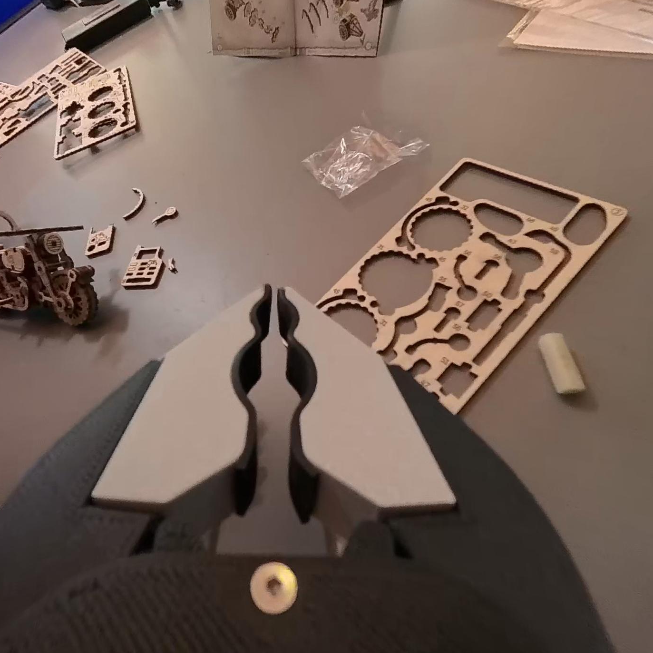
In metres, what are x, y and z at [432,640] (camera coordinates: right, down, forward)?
(0.012, 0.037, 0.048)

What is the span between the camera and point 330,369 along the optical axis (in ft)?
0.308

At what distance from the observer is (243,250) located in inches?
9.94

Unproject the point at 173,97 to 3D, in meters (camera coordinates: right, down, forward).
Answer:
(-0.163, -0.240, 0.381)

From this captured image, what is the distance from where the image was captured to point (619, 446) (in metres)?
0.164

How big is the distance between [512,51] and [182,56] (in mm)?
346

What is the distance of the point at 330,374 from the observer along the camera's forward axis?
0.092 metres

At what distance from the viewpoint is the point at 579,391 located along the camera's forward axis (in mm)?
171

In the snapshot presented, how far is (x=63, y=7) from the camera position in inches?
25.27

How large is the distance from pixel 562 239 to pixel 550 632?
0.198m

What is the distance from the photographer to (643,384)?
17.4cm

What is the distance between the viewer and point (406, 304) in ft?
0.691

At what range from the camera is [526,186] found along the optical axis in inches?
9.32

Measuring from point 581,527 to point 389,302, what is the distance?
11.9 cm

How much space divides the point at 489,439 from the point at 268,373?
0.349ft

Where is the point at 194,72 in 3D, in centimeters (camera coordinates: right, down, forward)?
(-14.6, -27.6, 39.9)
